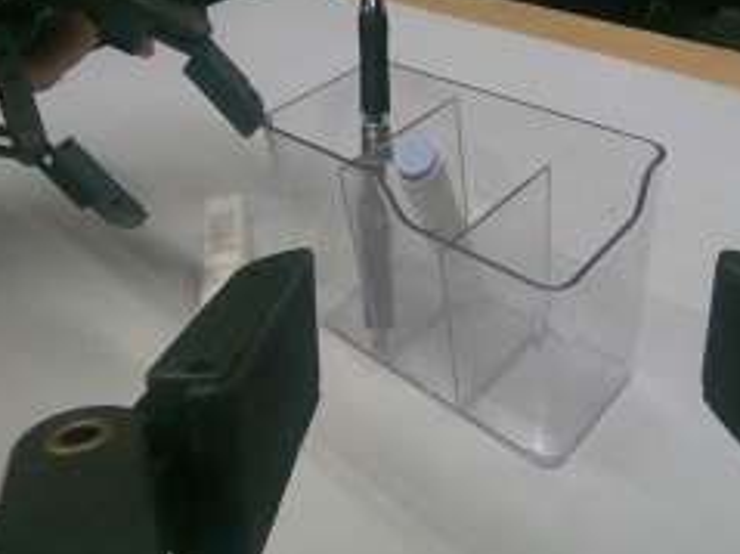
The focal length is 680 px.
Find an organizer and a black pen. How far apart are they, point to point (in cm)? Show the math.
Organizer: pixel (500, 304), depth ≈ 19.8 cm
Black pen: pixel (373, 23), depth ≈ 25.4 cm
Gap across the image ≈ 11.1 cm
Depth gap = 25.4 − 19.8 = 5.6 cm
Straight-line distance = √(gap across the image² + depth gap²) = √(11.1² + 5.6²) = 12.4 cm
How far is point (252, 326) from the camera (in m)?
0.076
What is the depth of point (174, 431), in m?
0.067
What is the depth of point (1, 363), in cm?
29.6
